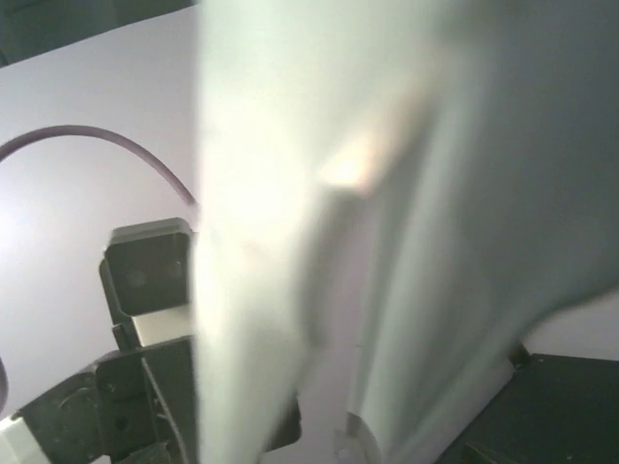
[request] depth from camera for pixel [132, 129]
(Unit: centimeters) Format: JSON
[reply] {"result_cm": 65.9}
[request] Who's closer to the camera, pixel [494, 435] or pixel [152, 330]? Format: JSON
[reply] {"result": "pixel [152, 330]"}
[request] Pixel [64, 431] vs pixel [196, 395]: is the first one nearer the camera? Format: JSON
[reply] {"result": false}
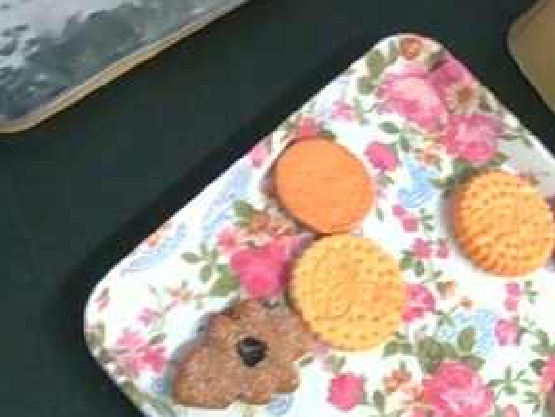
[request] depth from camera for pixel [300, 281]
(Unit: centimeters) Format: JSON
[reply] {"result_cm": 32.7}
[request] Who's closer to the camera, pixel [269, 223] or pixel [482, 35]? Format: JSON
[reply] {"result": "pixel [269, 223]"}
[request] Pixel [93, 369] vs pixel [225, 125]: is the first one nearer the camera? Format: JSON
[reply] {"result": true}
